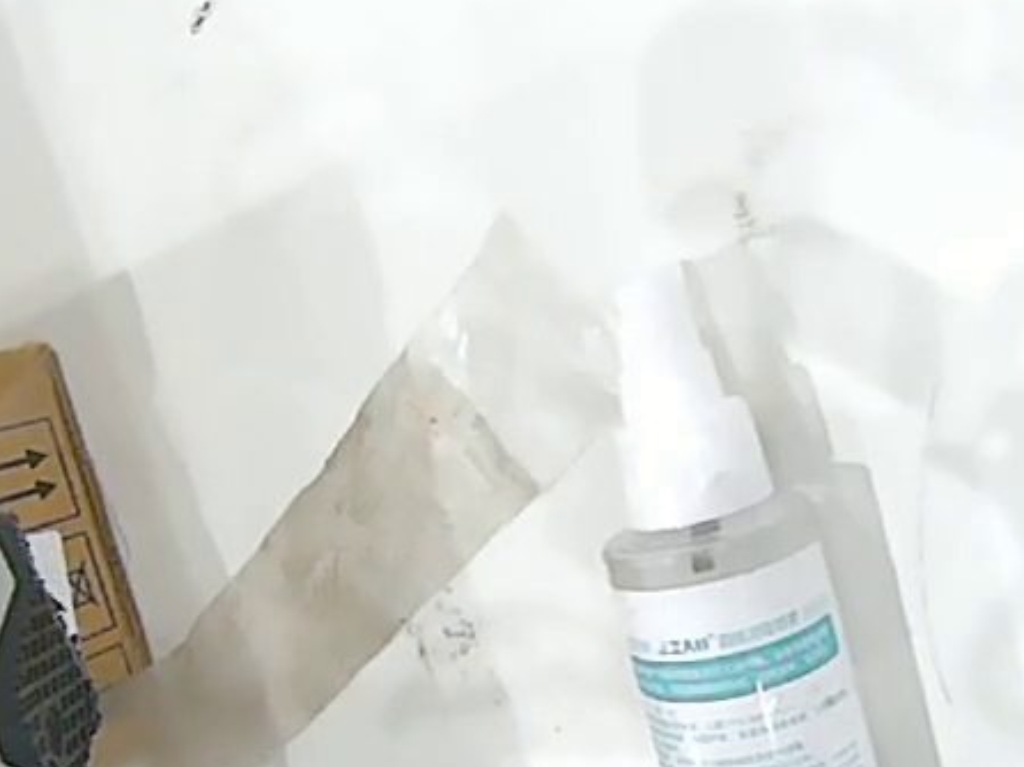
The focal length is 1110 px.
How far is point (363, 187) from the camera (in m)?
0.255
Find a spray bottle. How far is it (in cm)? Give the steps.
Pixel: (719, 563)
Endpoints: (637, 679), (840, 629)
Apparent size = √((840 − 637)² + (679 − 629)²) = 209 px
Actual size ≈ 3.6 cm
Distance from the camera = focal length × actual size ÷ apparent size = 1110 × 3.6 ÷ 209 = 19.1 cm
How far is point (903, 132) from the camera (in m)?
0.182
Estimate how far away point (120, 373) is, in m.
0.327
